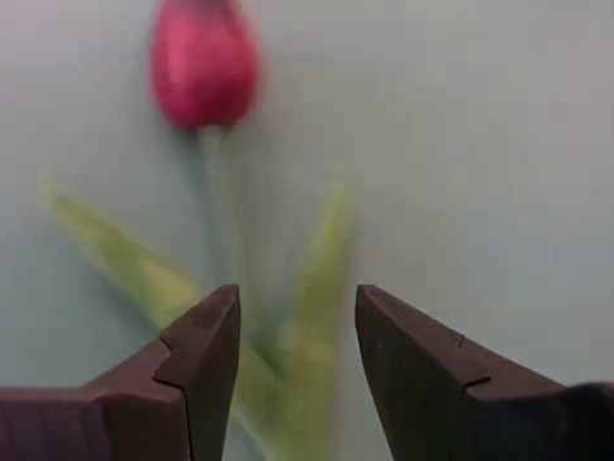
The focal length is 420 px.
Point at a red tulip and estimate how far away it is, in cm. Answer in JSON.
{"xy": [204, 45], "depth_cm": 11.3}
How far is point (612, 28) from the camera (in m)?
0.220
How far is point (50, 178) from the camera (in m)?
0.123
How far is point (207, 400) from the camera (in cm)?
6.8
